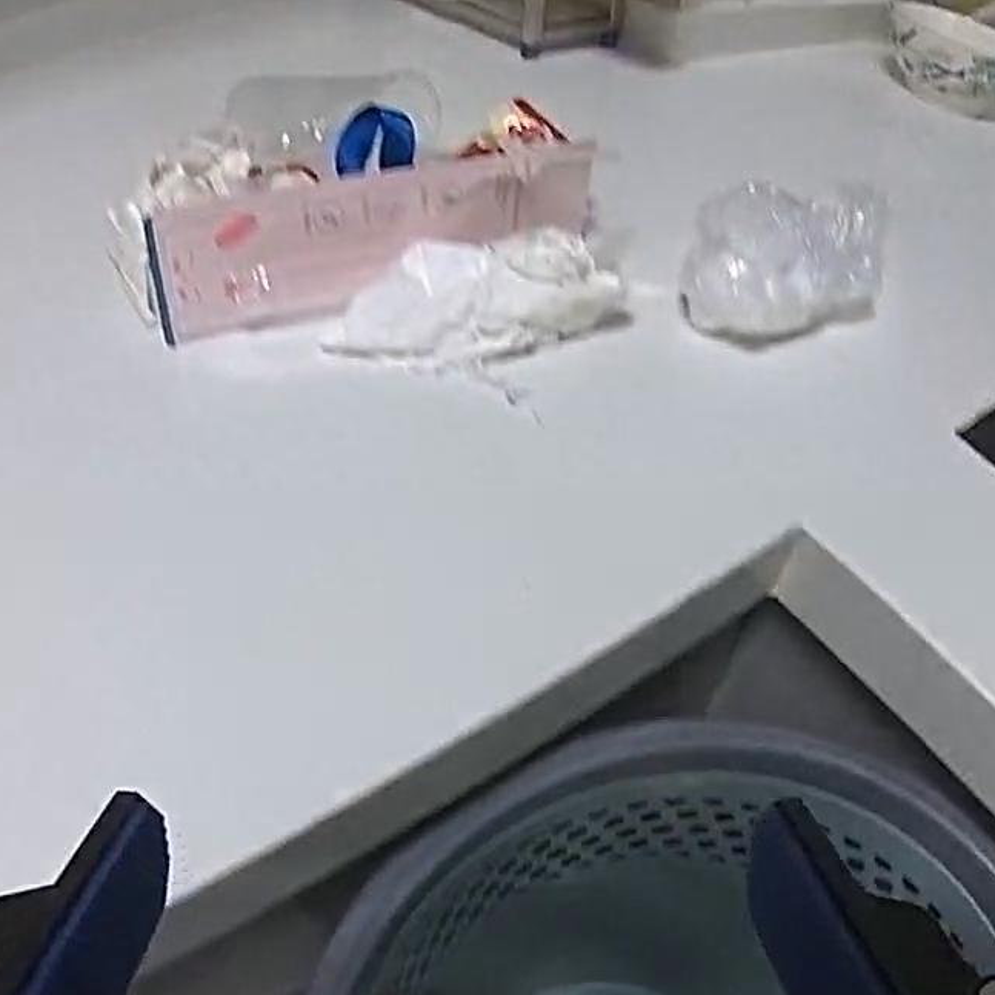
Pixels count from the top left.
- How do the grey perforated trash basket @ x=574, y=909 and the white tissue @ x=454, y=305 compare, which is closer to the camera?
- The white tissue.
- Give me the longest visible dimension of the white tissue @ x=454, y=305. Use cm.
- Roughly 10.3 cm.
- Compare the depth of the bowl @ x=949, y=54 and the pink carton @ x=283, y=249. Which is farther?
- The bowl.
